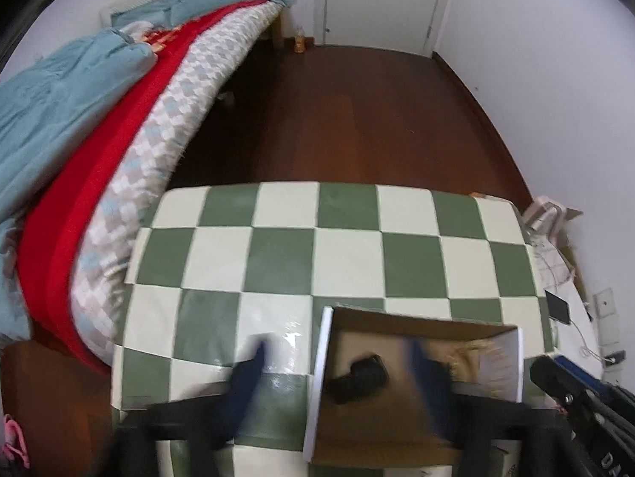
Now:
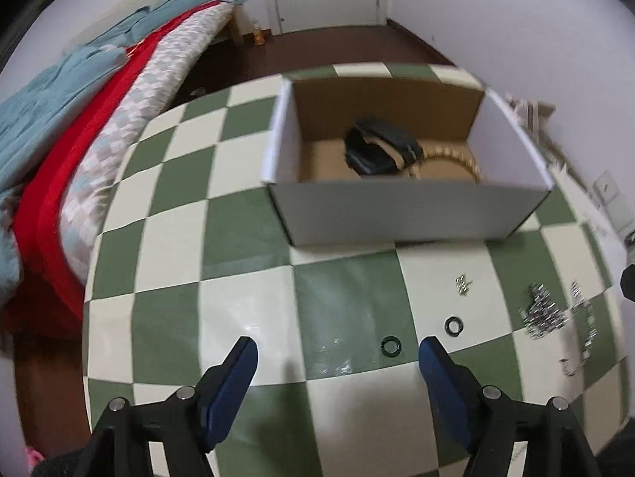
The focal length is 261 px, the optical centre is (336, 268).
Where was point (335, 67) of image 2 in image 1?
[379, 191]
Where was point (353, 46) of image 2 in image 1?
[394, 77]
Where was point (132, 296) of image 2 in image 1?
hidden
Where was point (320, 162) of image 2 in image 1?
[343, 363]
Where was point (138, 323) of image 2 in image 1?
[177, 453]
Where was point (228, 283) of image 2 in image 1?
[257, 453]
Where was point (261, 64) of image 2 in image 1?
[298, 76]
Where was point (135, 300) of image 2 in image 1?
hidden
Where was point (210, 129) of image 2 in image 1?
[233, 262]
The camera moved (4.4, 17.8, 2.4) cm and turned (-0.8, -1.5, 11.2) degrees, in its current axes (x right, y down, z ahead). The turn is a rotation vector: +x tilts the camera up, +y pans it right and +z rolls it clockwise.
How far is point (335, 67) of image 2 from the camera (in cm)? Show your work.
Match in image 1: (379, 191)
Lens distortion: too large to triangulate
Estimated depth ≈ 29.6 cm
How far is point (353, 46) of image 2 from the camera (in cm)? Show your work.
Match in image 1: (394, 77)
Lens distortion: too large to triangulate
Estimated depth ≈ 121.0 cm
